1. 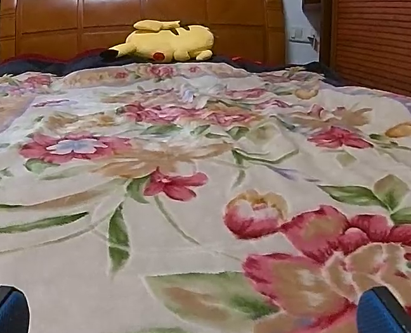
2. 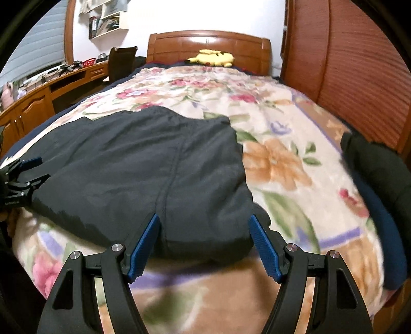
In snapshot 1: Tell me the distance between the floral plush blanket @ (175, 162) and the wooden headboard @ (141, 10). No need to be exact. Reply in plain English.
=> Taking depth into account, the floral plush blanket @ (175, 162) and the wooden headboard @ (141, 10) are 1.4 m apart.
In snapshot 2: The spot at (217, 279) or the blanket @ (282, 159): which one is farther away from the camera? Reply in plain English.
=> Of the spot at (217, 279) and the blanket @ (282, 159), the one farther from the camera is the blanket @ (282, 159).
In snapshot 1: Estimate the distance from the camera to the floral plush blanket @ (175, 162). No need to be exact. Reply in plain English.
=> Measured from the camera, the floral plush blanket @ (175, 162) is 0.6 m away.
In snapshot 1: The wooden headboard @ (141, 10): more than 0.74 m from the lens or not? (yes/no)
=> yes
